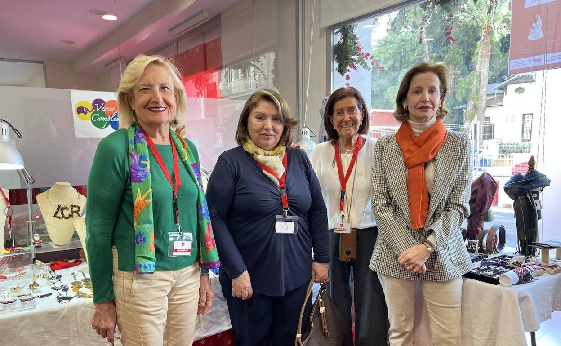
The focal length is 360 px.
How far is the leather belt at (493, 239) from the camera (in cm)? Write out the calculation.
Endpoints: (476, 239), (506, 239)
Physical span ≈ 18.1 cm
Apparent span = 506 - 476 = 30 px
Distance = focal length × physical span / apparent span = 360 × 18.1 / 30 = 217.2 cm
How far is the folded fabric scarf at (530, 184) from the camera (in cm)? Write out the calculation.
Endpoints: (504, 191), (546, 175)
Physical span ≈ 25.1 cm
Apparent span = √((546 - 504)² + (191 - 175)²) = 45 px
Distance = focal length × physical span / apparent span = 360 × 25.1 / 45 = 200.8 cm
